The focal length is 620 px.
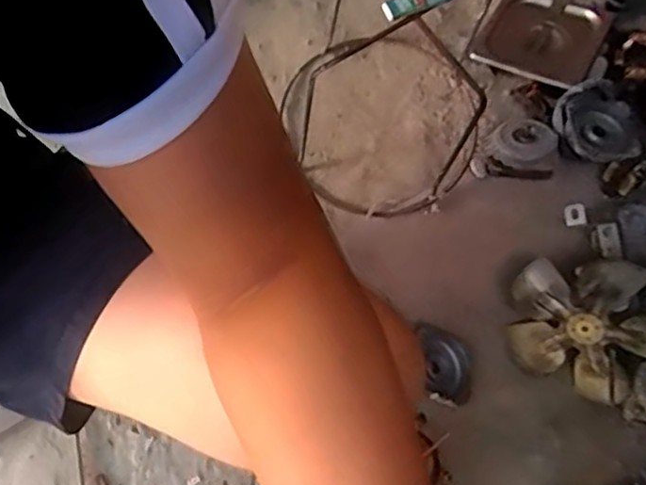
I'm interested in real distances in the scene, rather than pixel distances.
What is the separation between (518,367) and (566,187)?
24.2cm

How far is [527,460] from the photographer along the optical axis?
805mm

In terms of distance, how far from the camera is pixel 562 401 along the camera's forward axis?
815mm

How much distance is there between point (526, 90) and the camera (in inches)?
37.13

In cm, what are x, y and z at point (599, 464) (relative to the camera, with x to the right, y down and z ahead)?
(30.3, 25.0, 76.9)

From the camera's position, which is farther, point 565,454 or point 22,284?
point 565,454

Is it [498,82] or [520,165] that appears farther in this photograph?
[498,82]

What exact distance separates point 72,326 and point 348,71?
69.7 cm

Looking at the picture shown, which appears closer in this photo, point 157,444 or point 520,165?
point 157,444

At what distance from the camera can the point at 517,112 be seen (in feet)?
3.081

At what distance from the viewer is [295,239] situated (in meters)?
0.260

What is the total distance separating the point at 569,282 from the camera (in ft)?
2.663

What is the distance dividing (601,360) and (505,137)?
0.309 m

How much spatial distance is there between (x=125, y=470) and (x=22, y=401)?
1.190 ft

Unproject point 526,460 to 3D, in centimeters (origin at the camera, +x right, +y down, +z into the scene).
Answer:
(23.7, 26.1, 80.5)

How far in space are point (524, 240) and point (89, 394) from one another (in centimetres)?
63.7

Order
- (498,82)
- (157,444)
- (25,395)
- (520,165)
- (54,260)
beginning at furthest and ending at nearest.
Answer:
(498,82)
(520,165)
(157,444)
(25,395)
(54,260)

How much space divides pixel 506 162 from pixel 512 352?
9.96 inches

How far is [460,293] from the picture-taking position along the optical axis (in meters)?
0.897

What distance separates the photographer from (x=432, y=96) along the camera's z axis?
3.131 ft

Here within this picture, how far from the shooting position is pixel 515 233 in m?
0.876

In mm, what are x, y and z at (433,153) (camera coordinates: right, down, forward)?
(154, -129, 935)

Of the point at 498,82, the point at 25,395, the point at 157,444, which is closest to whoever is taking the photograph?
the point at 25,395
